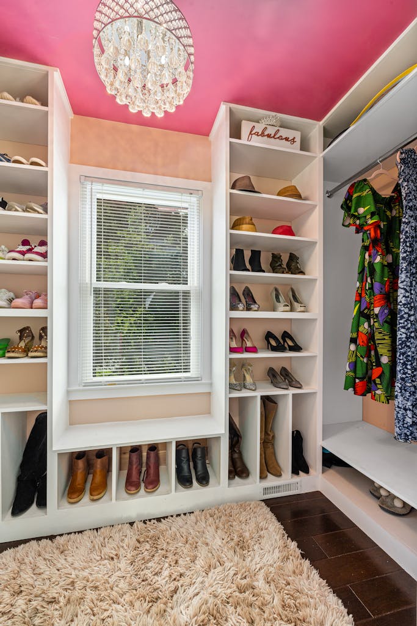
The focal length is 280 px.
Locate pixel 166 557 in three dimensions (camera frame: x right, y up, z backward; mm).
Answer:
(-195, -1145, -1325)

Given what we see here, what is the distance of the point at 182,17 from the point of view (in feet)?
3.46

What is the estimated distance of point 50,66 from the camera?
4.99 feet

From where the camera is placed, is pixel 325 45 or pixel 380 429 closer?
pixel 325 45

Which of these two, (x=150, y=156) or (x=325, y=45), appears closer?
(x=325, y=45)

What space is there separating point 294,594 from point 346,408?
1.36 metres

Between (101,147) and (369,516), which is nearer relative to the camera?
(369,516)

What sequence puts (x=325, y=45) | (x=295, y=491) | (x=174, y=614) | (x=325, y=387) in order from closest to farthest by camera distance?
(x=174, y=614)
(x=325, y=45)
(x=295, y=491)
(x=325, y=387)

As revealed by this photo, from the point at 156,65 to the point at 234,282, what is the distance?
1.33 metres

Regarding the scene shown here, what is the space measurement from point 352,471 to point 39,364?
7.15 feet

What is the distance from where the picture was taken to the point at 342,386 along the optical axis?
7.27ft

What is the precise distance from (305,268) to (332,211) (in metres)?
0.56

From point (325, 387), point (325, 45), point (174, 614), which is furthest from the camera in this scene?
point (325, 387)

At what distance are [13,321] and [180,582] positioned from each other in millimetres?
1647

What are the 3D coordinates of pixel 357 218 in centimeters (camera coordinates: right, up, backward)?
(88, 56, -167)

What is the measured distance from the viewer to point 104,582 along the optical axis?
119cm

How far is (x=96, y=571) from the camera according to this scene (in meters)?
1.24

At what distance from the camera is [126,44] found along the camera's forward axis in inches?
40.4

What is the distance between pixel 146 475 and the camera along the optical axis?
175cm

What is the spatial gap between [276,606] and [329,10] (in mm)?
2445

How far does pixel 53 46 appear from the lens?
4.62ft

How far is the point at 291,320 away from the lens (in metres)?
2.22

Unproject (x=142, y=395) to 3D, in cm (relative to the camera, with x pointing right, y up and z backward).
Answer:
(-46, -57, -196)
